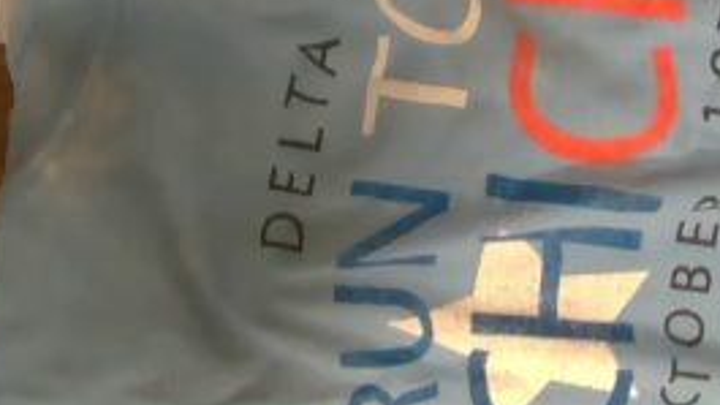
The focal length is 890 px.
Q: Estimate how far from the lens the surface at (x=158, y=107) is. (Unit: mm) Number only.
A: 276
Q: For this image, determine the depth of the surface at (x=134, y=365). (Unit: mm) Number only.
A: 306
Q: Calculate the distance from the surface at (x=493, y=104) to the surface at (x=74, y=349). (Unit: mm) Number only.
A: 160
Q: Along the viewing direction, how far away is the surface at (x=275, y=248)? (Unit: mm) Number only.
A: 292
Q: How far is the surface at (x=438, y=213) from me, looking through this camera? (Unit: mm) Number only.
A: 287
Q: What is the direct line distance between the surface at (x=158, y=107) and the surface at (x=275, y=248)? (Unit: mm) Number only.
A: 58
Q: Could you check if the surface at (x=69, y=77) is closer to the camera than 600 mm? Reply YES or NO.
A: YES
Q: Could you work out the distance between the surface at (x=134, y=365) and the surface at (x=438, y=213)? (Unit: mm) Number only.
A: 114
